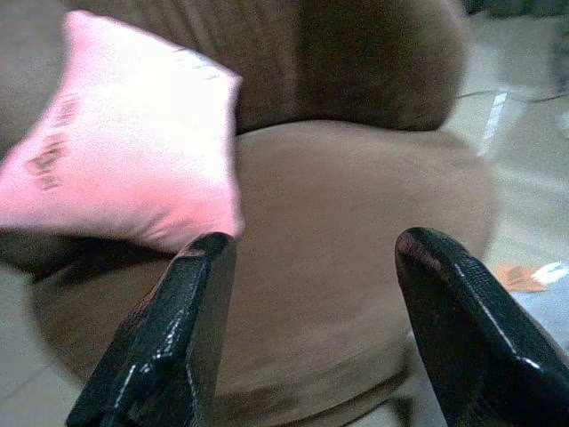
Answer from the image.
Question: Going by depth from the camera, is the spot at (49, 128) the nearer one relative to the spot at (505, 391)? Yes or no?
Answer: No.

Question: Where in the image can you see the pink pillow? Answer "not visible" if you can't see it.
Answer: (115, 133)

